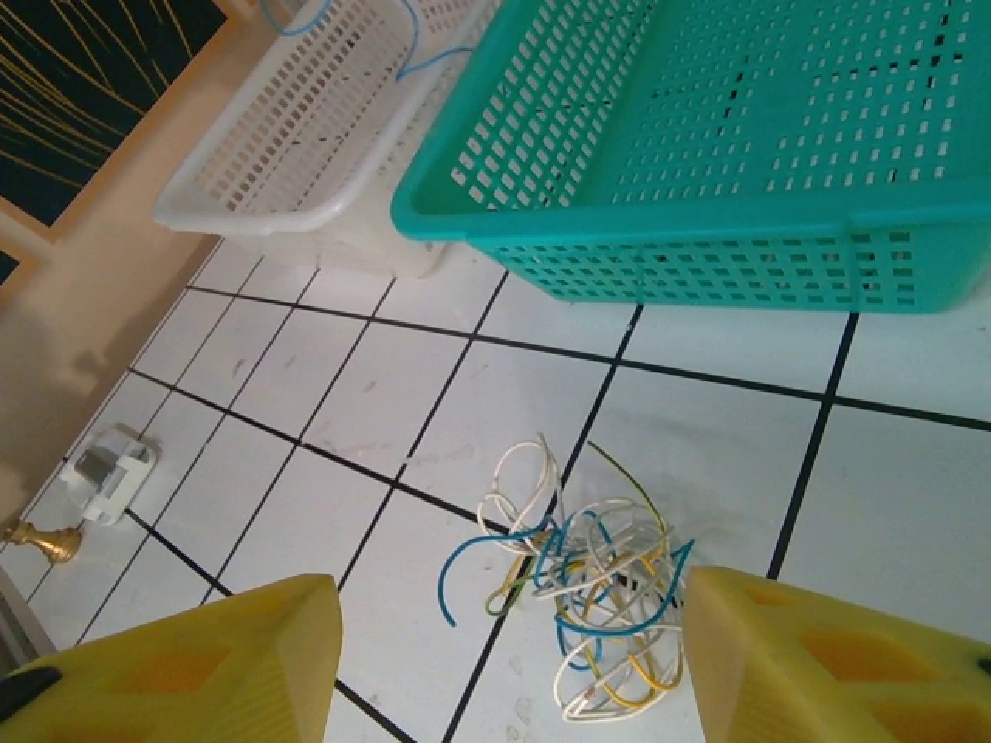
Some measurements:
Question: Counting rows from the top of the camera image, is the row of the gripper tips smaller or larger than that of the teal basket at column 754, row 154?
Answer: larger

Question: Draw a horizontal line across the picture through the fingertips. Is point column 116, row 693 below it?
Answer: yes

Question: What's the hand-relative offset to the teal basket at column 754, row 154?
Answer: 14 centimetres right / 3 centimetres up / 28 centimetres forward

